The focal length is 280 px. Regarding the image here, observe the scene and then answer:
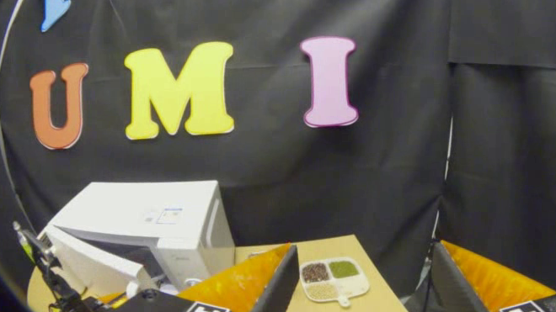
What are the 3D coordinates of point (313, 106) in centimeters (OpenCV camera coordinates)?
(10.3, -16.7, 78.4)

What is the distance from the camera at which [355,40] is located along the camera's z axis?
73.3 cm

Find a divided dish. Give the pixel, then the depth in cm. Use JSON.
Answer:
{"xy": [334, 278], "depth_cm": 59.0}

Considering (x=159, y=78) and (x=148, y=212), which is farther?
(x=159, y=78)

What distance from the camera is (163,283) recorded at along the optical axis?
21.14 inches

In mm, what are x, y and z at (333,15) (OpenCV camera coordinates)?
(143, -495, 723)

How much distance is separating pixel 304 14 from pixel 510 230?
1008mm

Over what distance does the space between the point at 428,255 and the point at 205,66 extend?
1232 millimetres

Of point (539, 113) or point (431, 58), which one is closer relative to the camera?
point (539, 113)

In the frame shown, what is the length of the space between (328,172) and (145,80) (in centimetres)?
66.5

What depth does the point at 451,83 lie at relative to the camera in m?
0.79

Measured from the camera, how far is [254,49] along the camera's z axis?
738 mm

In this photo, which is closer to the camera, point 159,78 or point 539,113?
point 539,113

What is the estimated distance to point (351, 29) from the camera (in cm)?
72.5

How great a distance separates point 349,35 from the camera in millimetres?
730

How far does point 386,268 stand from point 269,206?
2.032ft

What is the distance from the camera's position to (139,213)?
529 millimetres

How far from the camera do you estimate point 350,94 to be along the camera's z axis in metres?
0.79
